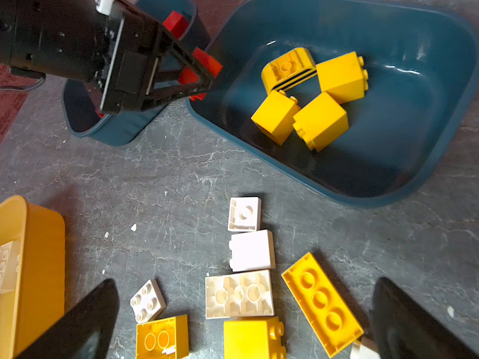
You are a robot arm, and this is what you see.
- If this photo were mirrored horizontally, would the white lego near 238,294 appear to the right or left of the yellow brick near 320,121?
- right
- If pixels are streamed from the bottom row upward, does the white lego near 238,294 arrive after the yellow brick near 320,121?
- no
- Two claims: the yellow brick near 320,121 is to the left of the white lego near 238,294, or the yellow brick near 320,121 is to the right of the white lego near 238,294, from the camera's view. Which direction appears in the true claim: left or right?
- right
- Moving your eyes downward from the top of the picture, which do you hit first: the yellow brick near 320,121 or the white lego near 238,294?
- the yellow brick
